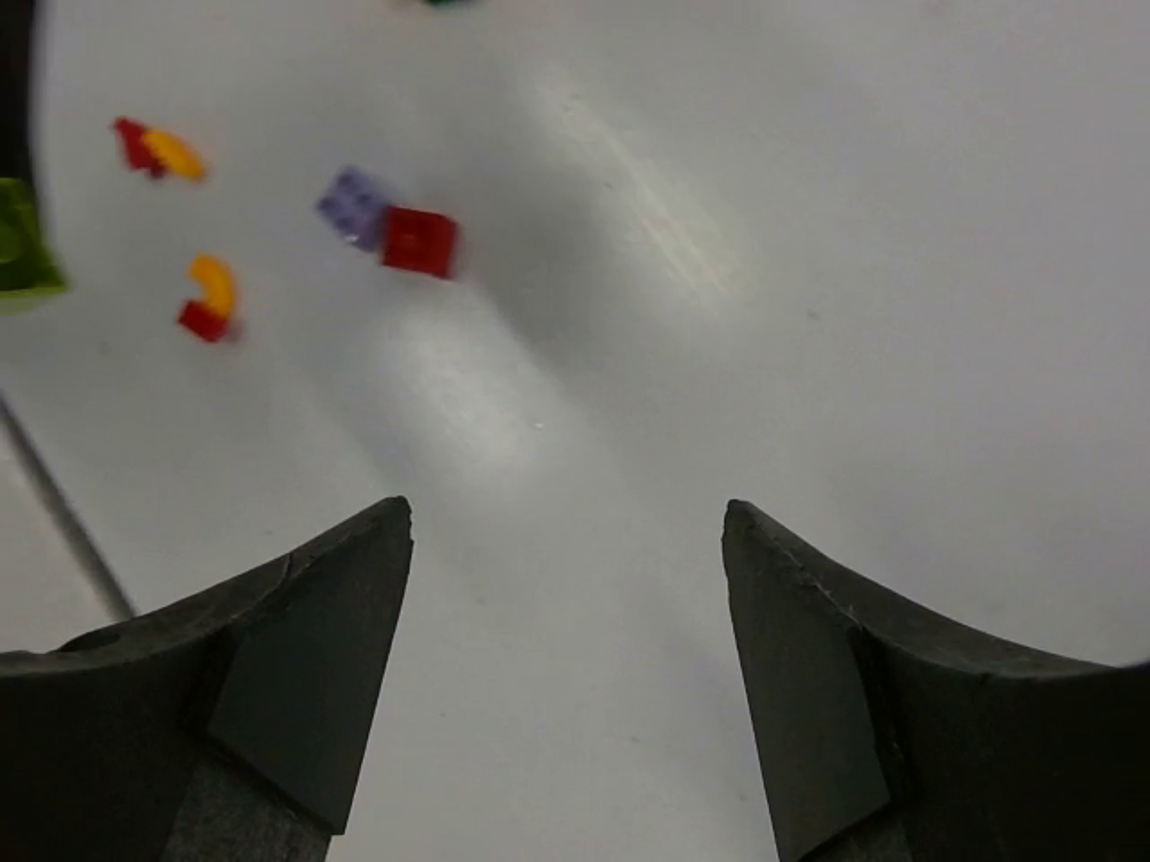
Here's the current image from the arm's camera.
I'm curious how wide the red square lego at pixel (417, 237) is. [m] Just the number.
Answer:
0.037
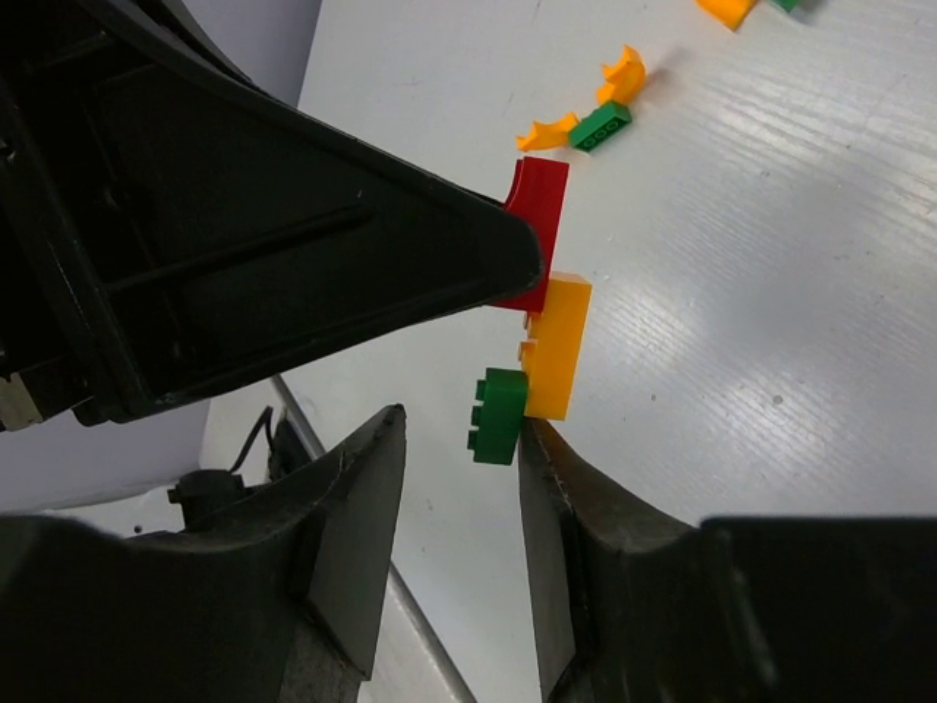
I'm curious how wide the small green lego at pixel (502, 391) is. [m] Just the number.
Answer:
0.012
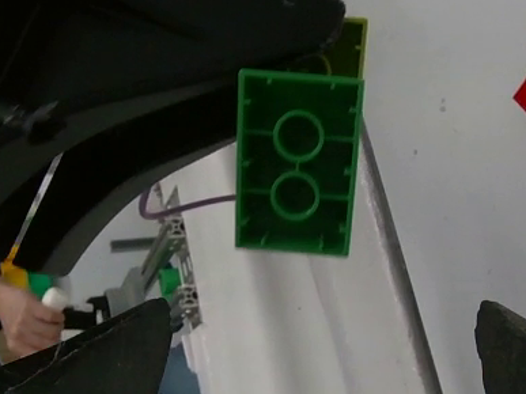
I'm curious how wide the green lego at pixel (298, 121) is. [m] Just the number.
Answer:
0.031
